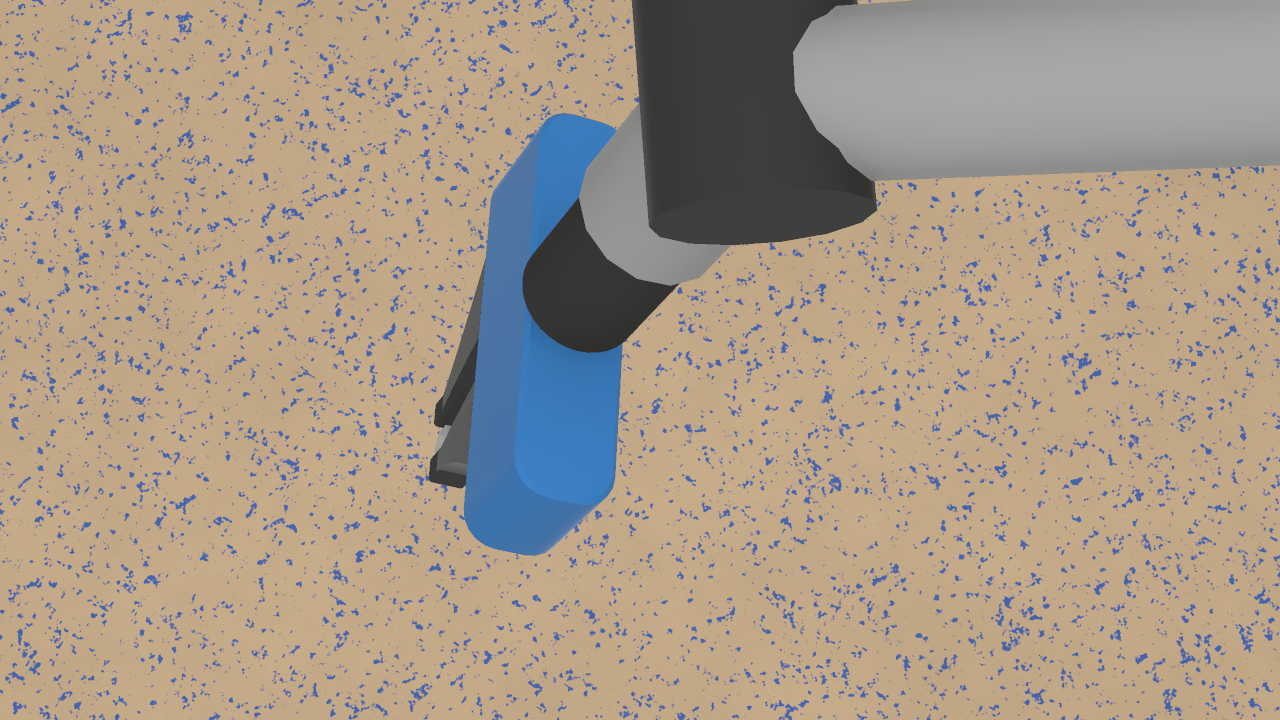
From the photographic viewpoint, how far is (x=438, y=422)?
0.864 metres

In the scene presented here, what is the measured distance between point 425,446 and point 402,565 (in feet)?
0.171

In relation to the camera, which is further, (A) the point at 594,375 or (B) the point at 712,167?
(A) the point at 594,375

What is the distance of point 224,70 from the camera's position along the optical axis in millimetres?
1023

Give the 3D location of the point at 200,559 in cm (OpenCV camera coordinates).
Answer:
(-18.8, 8.6, 98.6)

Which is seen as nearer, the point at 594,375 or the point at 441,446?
the point at 594,375

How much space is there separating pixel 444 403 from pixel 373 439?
0.475ft

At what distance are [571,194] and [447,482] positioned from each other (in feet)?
0.448

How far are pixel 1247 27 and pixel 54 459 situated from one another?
1.951ft

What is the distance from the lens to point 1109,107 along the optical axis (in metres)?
0.592

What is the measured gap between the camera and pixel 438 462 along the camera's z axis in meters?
0.847

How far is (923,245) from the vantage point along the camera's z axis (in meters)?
1.007

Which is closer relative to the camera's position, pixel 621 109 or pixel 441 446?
pixel 441 446

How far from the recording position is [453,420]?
0.862 meters

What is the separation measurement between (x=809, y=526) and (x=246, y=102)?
0.311m

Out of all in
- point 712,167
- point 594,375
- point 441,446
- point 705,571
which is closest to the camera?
point 712,167

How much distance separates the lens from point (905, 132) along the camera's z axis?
615 mm

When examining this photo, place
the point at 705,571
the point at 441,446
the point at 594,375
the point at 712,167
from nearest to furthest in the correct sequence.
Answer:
the point at 712,167 → the point at 594,375 → the point at 441,446 → the point at 705,571

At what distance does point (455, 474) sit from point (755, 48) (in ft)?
0.908

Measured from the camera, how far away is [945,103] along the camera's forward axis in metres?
0.608

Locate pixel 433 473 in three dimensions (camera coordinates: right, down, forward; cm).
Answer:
(-7.7, 4.2, 85.2)

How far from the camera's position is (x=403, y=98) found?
3.349 feet

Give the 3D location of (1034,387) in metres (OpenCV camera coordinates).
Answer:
(0.171, 0.012, 0.996)
